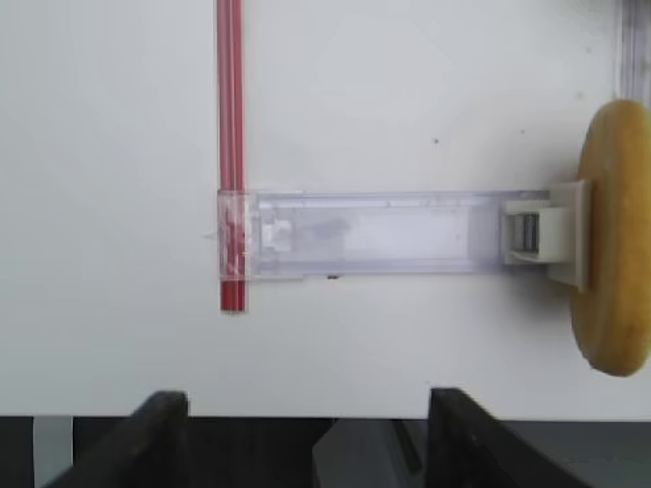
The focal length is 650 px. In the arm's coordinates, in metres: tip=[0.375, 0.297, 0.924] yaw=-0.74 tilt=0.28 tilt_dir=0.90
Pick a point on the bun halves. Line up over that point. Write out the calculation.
Bun halves: pixel (647, 238)
Going straight down, the gripper lands at: (311, 315)
Error right in the image: about 0.094 m
Error up in the image: about 0.035 m
Image right, in the arm's axes = (cos(yaw), sin(yaw)) = (cos(-0.74), sin(-0.74)) = (0.738, -0.674)
Image up, in the arm's axes = (-sin(yaw), cos(yaw)) = (0.674, 0.738)
Move = error right * image right + error up * image up = 0.094 * (0.738, -0.674) + 0.035 * (0.674, 0.738) = (0.093, -0.038) m
Goal = tip + move = (0.375, 0.297) + (0.093, -0.038) = (0.468, 0.259) m
Distance to move = sqrt(0.093^2 + (-0.038)^2) = 0.100 m
Lined up already (within 0.02 m)? 0.100 >= 0.02, so no
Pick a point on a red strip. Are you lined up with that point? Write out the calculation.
Red strip: pixel (230, 147)
Going straight down, the gripper lands at: (311, 315)
Error right in the image: about -0.034 m
Error up in the image: about 0.073 m
Image right, in the arm's axes = (cos(yaw), sin(yaw)) = (cos(-0.74), sin(-0.74)) = (0.738, -0.674)
Image up, in the arm's axes = (-sin(yaw), cos(yaw)) = (0.674, 0.738)
Move = error right * image right + error up * image up = -0.034 * (0.738, -0.674) + 0.073 * (0.674, 0.738) = (0.024, 0.077) m
Goal = tip + move = (0.375, 0.297) + (0.024, 0.077) = (0.399, 0.374) m
Distance to move = sqrt(0.024^2 + 0.077^2) = 0.081 m
Lined up (within 0.02 m)? 0.081 >= 0.02, so no
